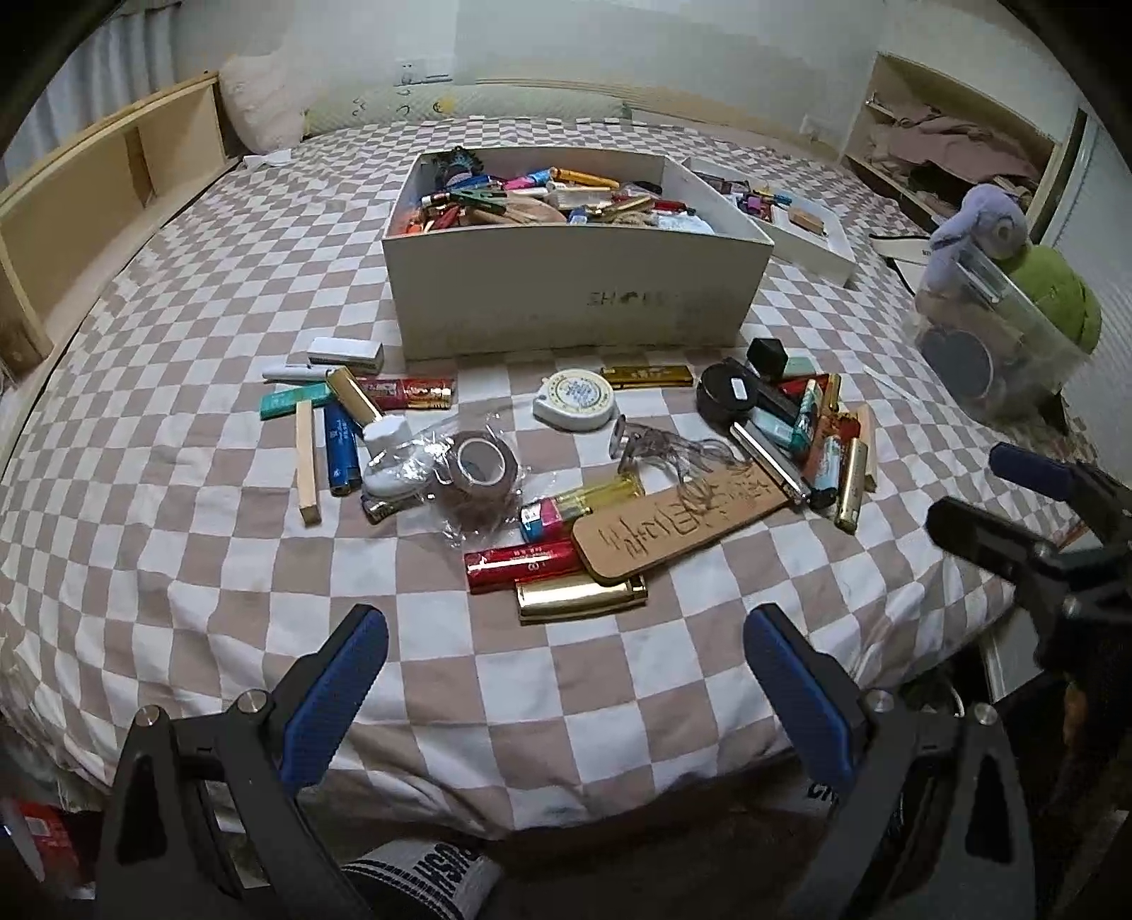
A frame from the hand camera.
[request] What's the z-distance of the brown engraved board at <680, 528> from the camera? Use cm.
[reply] 25
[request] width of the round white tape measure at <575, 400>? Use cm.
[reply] 6
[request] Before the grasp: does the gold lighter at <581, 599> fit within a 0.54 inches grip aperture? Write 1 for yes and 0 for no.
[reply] 0
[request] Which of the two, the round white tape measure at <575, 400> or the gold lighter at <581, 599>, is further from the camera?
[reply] round white tape measure
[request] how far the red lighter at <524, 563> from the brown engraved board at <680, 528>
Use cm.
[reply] 10
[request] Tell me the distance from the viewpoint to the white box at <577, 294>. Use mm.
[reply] 313
